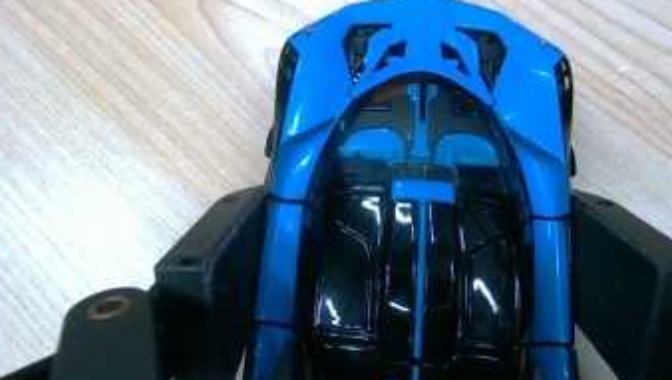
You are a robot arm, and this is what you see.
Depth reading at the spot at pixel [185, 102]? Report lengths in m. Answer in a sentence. The distance from the camera to the spot at pixel [185, 102] is 0.129 meters.
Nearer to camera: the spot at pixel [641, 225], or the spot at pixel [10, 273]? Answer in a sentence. When the spot at pixel [641, 225] and the spot at pixel [10, 273] are compared by distance to the camera, the closer is the spot at pixel [641, 225].
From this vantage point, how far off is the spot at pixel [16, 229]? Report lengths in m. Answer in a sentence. Relative to the camera, the spot at pixel [16, 229] sits at a depth of 0.123 meters.
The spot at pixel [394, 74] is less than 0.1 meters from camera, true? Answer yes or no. yes
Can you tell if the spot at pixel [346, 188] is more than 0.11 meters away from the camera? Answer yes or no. no
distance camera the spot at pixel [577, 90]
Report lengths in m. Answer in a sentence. Measured from the camera, the spot at pixel [577, 90] is 0.118 meters away.
